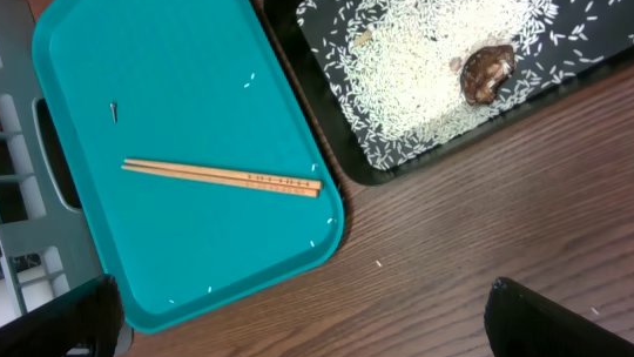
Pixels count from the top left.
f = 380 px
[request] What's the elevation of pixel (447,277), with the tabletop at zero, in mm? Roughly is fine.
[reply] 0
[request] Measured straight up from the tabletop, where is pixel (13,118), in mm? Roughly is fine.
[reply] 57
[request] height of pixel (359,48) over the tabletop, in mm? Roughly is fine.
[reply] 0
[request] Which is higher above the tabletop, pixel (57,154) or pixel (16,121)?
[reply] pixel (16,121)
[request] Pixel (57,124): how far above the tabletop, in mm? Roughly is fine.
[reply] 17
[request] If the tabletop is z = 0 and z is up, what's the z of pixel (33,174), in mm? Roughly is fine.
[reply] 56
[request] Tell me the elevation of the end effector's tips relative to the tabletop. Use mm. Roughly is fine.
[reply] 224
